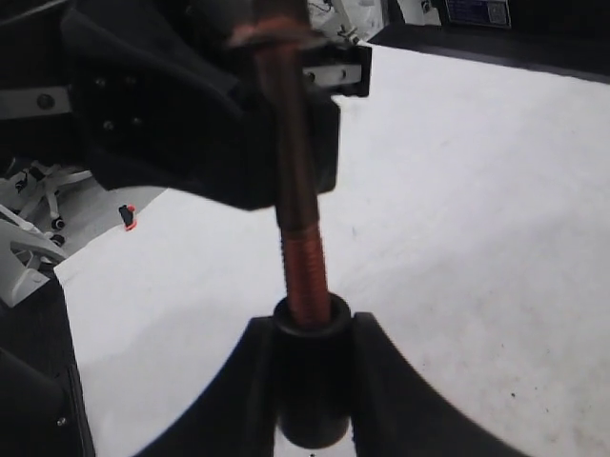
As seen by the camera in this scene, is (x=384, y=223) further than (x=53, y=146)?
Yes

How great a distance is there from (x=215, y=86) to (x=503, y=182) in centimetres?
40.2

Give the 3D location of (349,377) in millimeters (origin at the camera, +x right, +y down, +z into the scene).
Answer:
(9, 39, 107)

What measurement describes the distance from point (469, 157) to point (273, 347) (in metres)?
0.439

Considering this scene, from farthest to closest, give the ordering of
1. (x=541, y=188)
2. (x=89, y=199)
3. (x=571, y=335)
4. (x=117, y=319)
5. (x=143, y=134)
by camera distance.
(x=89, y=199) > (x=117, y=319) > (x=541, y=188) > (x=571, y=335) > (x=143, y=134)

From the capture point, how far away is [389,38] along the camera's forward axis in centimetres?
80.1

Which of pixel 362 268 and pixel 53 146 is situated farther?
pixel 362 268

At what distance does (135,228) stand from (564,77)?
22.80 inches

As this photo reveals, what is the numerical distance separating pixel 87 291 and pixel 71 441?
0.688 ft

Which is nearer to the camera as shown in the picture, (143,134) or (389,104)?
(143,134)

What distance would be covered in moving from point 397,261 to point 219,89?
1.137ft

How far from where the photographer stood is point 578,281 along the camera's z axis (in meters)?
0.351

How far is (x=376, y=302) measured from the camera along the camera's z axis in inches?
16.02

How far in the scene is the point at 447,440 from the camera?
6.9 cm

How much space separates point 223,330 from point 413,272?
190 millimetres

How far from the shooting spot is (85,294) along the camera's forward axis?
1.961ft

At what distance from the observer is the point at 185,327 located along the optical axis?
48.1cm

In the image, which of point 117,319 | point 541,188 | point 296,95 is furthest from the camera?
point 117,319

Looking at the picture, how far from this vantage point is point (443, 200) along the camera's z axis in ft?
1.529

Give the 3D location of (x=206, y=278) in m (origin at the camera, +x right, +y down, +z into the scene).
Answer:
(-0.114, 0.078, 0.523)

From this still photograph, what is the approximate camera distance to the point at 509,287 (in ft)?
1.211

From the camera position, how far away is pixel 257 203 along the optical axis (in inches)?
4.51

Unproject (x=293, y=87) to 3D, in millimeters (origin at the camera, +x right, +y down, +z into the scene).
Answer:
(-3, -27, 102)
